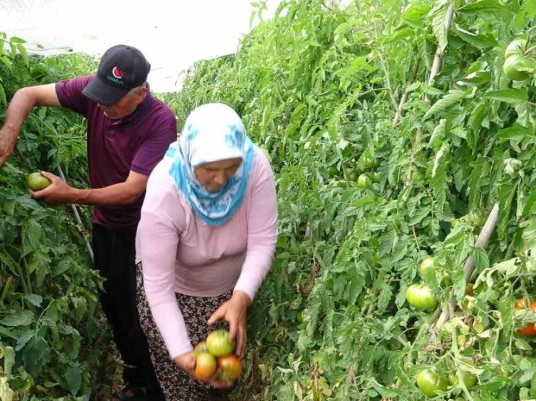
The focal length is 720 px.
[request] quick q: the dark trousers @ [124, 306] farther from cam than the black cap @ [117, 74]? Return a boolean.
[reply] True
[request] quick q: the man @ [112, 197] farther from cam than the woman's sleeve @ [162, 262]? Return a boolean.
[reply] True
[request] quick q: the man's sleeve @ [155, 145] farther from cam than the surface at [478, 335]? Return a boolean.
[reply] True
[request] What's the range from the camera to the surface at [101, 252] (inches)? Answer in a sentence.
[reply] The range from the camera to the surface at [101, 252] is 129.5 inches.
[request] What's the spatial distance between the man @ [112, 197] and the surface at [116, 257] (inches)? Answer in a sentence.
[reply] The distance from the man @ [112, 197] to the surface at [116, 257] is 15.2 inches.
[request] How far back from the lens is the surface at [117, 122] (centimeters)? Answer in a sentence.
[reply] The distance from the camera to the surface at [117, 122] is 301.4 centimeters.
